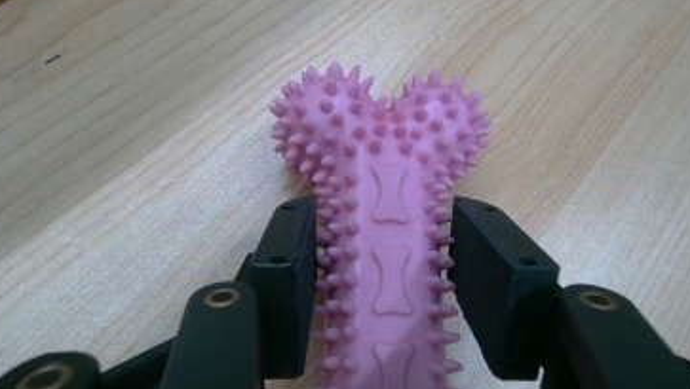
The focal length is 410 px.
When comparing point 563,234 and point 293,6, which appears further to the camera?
point 293,6

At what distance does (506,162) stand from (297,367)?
0.316 feet

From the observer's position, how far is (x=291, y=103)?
0.098 meters

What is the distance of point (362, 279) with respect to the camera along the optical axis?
0.085 meters

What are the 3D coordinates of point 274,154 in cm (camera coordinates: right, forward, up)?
(-2.2, 13.2, 1.3)

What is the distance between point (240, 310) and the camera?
66mm

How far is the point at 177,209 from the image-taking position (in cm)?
12.3

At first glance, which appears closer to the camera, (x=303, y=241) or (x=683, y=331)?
(x=303, y=241)

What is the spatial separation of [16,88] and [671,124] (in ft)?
0.733

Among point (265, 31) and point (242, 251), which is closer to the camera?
point (242, 251)

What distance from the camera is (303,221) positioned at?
8.8 cm

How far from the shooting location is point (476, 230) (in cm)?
8.5

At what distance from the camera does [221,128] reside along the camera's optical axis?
0.438 ft

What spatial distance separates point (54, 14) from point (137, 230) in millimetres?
87

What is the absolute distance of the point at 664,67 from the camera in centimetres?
15.6

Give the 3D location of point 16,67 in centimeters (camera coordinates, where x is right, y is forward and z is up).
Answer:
(-10.8, 13.5, 4.2)

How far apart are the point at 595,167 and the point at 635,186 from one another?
1.4 centimetres
